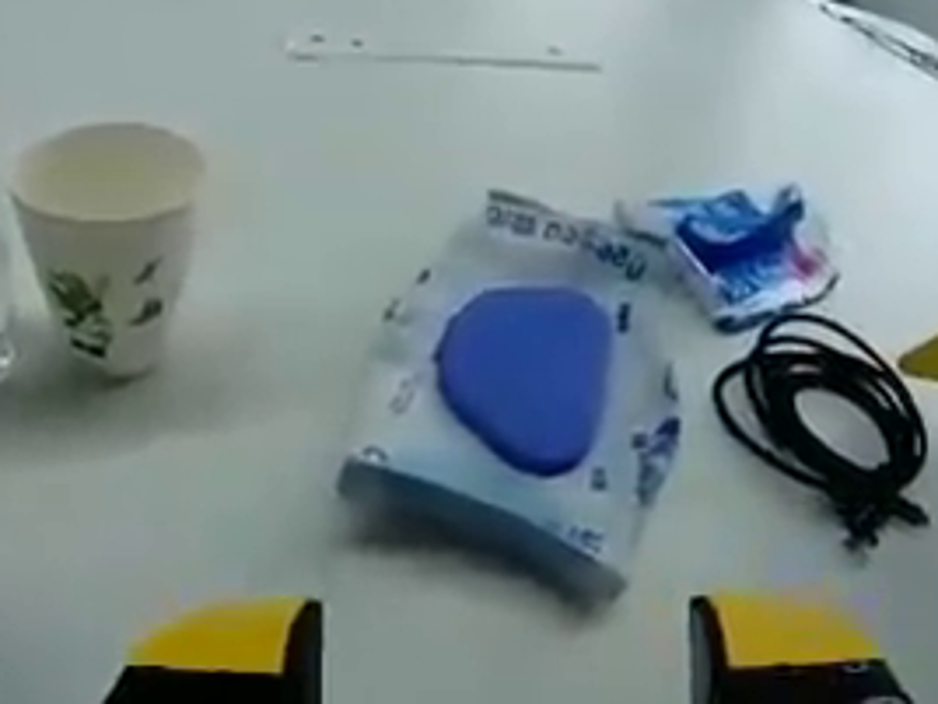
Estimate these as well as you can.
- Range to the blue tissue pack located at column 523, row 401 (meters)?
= 0.291
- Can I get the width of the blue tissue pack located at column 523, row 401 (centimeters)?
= 13.3
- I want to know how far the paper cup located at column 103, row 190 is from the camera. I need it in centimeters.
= 25.0
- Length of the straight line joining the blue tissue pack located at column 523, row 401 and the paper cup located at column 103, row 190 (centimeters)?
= 18.4
